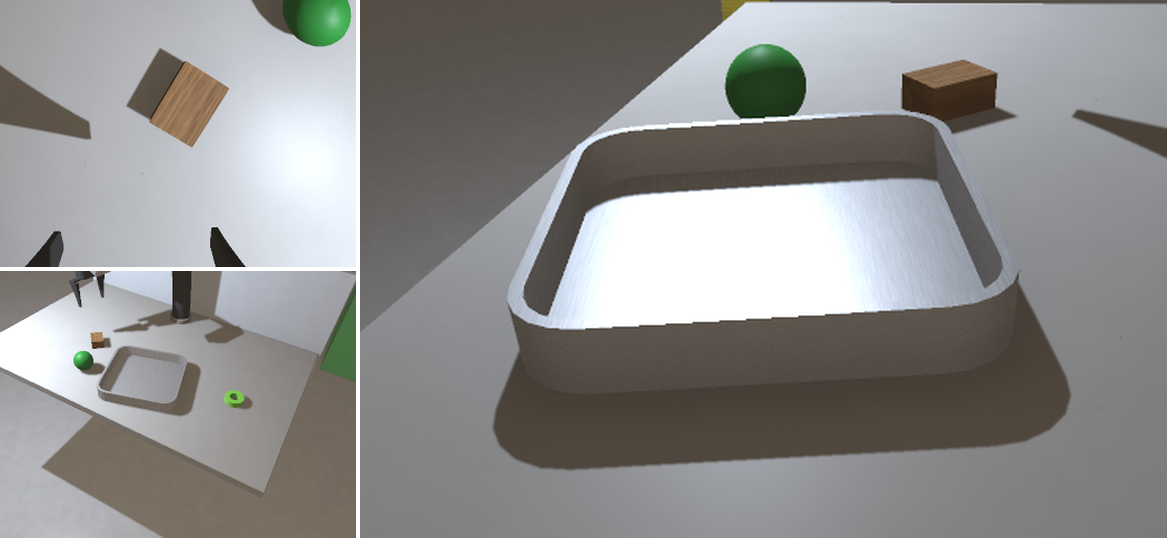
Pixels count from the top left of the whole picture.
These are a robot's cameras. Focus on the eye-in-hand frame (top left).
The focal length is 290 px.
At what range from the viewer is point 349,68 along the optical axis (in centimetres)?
28.4

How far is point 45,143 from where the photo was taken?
285 mm

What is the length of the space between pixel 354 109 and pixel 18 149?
38.2cm

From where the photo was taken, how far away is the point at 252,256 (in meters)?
0.33

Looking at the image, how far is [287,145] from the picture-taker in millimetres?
299

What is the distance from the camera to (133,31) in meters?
0.27

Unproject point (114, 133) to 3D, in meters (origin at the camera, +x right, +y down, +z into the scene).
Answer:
(-0.064, 0.000, 0.287)

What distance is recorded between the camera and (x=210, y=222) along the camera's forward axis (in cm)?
31.4

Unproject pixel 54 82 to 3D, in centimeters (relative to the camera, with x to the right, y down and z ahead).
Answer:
(-12.4, -5.4, 27.2)

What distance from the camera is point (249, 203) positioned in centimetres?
31.2

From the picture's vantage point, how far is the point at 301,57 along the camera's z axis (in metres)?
0.28

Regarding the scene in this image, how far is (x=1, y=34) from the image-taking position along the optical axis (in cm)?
25.6

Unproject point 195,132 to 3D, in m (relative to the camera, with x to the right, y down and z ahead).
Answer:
(0.016, -0.001, 0.260)
